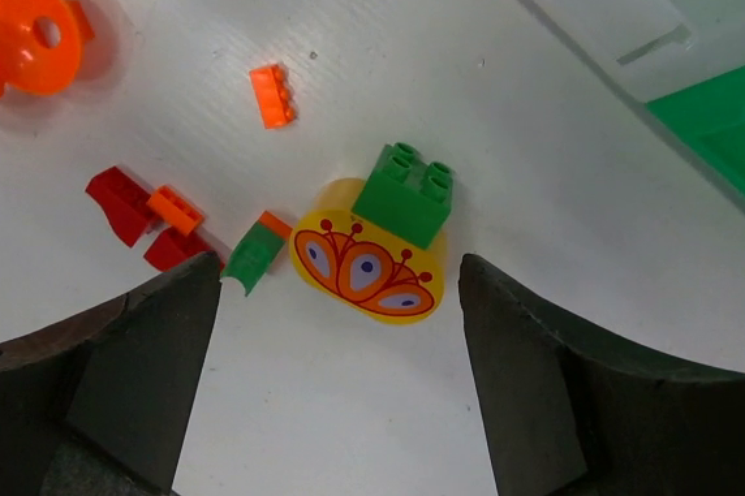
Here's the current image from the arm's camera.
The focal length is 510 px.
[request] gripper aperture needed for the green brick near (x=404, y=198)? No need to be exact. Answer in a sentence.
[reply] The true width of the green brick near (x=404, y=198) is 31 millimetres.
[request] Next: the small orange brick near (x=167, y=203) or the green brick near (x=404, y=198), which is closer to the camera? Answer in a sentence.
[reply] Between the small orange brick near (x=167, y=203) and the green brick near (x=404, y=198), the one that comes first in depth is the green brick.
